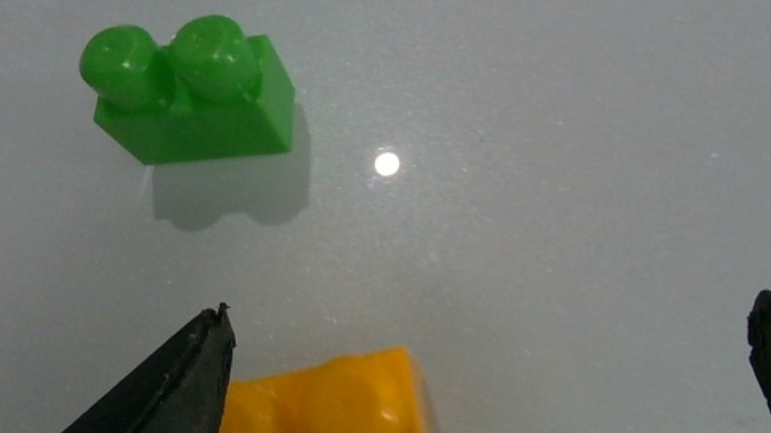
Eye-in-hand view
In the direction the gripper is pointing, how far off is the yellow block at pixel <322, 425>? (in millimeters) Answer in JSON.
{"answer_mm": 31}
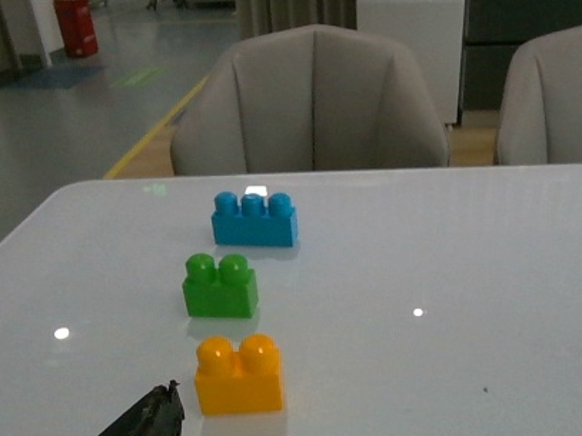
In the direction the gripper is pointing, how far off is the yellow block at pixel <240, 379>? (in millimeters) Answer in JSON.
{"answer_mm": 245}
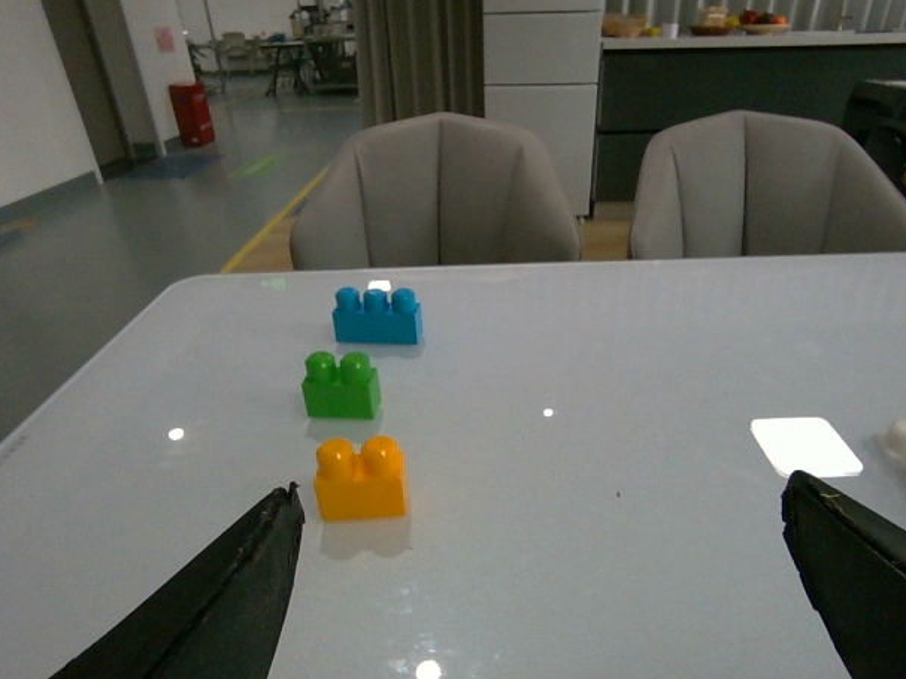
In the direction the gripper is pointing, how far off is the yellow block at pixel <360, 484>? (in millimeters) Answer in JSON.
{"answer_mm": 243}
